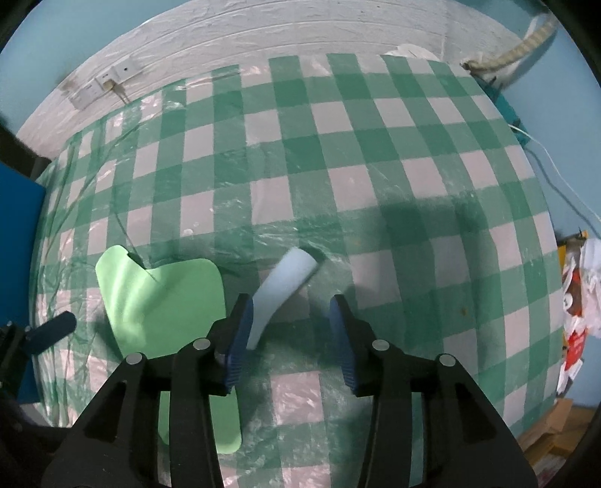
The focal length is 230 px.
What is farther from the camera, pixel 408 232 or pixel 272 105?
pixel 272 105

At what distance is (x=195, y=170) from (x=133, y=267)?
9.6 cm

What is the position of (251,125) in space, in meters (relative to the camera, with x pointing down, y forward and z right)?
(-0.102, 0.181, -0.034)

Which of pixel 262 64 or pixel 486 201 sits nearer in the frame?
pixel 486 201

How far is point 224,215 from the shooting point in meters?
0.17

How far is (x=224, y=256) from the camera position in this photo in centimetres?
15.8

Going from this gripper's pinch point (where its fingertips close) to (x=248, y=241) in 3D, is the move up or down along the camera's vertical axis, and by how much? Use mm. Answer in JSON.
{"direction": "up", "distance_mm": 38}

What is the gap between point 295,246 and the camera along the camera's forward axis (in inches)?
6.08

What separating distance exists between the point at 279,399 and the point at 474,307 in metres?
0.15

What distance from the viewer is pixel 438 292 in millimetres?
131

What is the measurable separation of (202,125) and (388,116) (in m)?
0.17

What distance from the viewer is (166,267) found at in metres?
0.16

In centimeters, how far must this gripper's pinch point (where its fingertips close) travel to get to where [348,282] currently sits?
4.0

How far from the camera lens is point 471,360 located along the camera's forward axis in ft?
0.37

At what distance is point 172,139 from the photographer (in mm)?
186

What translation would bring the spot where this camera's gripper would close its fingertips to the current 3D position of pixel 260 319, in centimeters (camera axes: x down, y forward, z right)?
(1.2, 1.3, -2.1)

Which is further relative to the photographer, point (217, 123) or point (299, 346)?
point (217, 123)

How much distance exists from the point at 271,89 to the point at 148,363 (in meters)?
0.23

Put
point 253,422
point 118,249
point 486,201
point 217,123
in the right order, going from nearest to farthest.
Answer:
point 253,422 < point 486,201 < point 118,249 < point 217,123

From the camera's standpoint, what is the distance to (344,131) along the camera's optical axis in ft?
0.57

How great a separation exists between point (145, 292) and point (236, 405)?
106mm

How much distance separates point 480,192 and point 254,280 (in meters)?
0.19

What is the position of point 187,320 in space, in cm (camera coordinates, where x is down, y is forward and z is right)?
(5.3, 14.4, -7.2)

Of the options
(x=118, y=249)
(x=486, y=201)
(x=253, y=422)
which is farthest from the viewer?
(x=118, y=249)

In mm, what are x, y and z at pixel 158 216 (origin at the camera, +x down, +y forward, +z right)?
(-23, 171, -110)

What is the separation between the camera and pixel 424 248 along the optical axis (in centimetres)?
14.1

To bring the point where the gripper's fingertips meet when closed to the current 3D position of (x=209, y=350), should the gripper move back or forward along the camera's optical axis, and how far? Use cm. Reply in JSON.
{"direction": "back", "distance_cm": 5.6}
